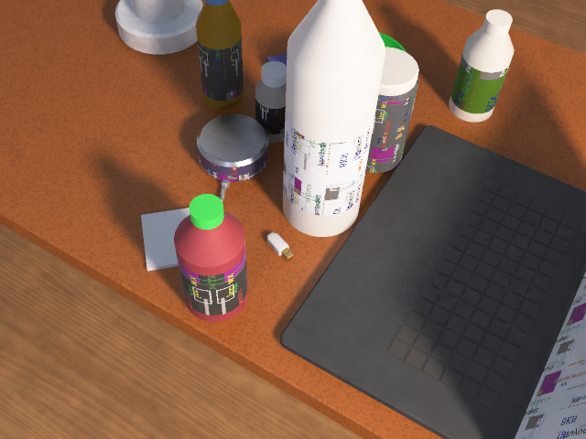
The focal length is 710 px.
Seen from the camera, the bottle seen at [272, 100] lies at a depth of 825 mm.
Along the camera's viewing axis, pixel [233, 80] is 879 mm out.
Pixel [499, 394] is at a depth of 682 mm.
